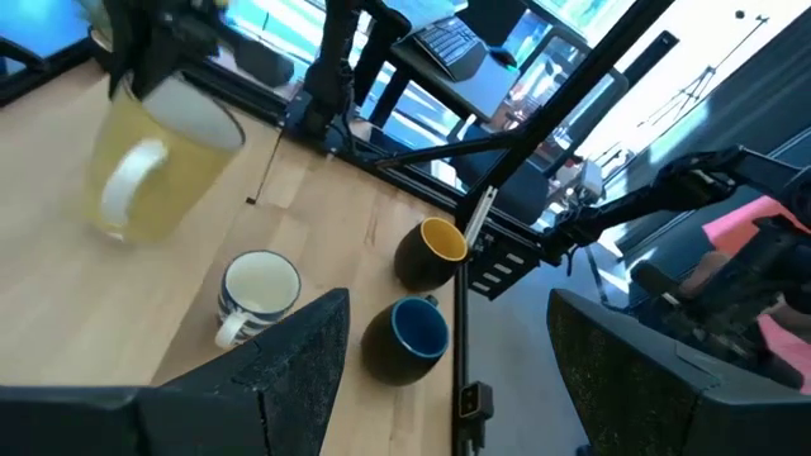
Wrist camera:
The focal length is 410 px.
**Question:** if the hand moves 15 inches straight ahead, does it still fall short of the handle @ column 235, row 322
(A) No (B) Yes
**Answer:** A

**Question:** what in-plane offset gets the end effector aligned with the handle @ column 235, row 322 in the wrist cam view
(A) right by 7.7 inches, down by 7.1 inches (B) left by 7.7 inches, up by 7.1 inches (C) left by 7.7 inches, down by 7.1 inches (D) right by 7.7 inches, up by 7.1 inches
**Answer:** C

